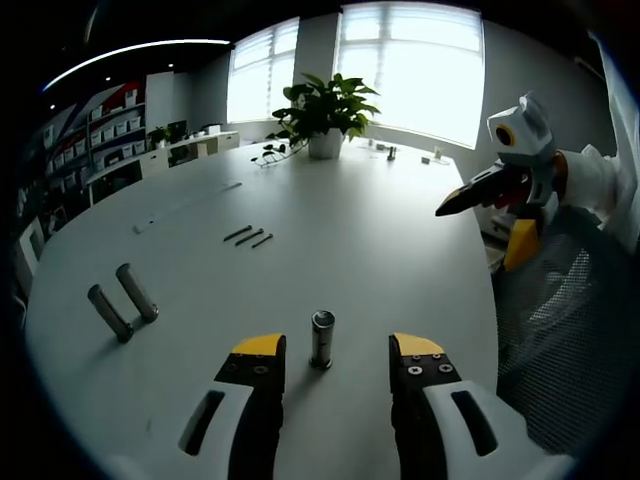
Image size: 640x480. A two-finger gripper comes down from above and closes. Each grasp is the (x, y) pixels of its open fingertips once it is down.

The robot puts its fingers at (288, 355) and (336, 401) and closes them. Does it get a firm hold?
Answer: No

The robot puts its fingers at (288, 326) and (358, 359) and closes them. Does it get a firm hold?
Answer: Yes

